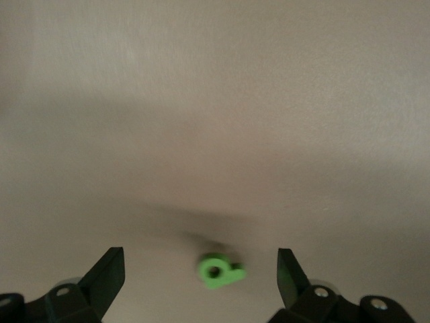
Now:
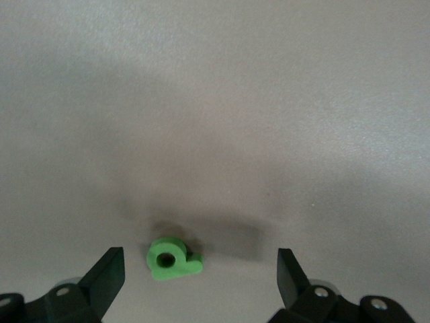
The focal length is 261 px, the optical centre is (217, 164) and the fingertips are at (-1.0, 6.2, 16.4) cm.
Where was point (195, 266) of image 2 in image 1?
[240, 274]
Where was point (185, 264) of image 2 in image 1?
[231, 273]
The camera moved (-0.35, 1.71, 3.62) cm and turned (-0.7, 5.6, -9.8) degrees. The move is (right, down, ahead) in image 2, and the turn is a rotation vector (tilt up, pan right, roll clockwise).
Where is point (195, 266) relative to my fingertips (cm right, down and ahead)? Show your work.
Same point in image 1: (240, 274)
Lens distortion: small
With the camera's turn undone = (240, 274) rotated by (0.7, -5.6, 9.8) degrees = (196, 270)
Parallax in y = 270 - 266 = 4 px, too small to triangulate
Estimated depth ≈ 15.7 cm
Right of the camera = (x - centre x) × depth / focal length = (195 - 217) × 15.7 / 261 = -1.3 cm
Down from the camera = (y - centre y) × depth / focal length = (266 - 164) × 15.7 / 261 = 6.1 cm
Offset = (right, down, depth) - fingertips = (-1.3, 6.1, 15.7) - (-1.0, 6.2, 16.4) = (-0.3, -0.1, -0.7) cm
Between the fingers? yes
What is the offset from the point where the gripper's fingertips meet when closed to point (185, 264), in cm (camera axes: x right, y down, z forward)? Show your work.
Same point in image 1: (231, 273)
Lens distortion: small
With the camera's turn undone = (231, 273) rotated by (0.7, -5.6, 9.8) degrees = (187, 268)
Parallax in y = 268 - 264 = 4 px, too small to triangulate
Estimated depth ≈ 15.7 cm
Right of the camera = (x - centre x) × depth / focal length = (185 - 217) × 15.7 / 261 = -1.9 cm
Down from the camera = (y - centre y) × depth / focal length = (264 - 164) × 15.7 / 261 = 6.0 cm
Offset = (right, down, depth) - fingertips = (-1.9, 6.0, 15.7) - (-1.0, 6.2, 16.4) = (-0.9, -0.2, -0.7) cm
Between the fingers? yes
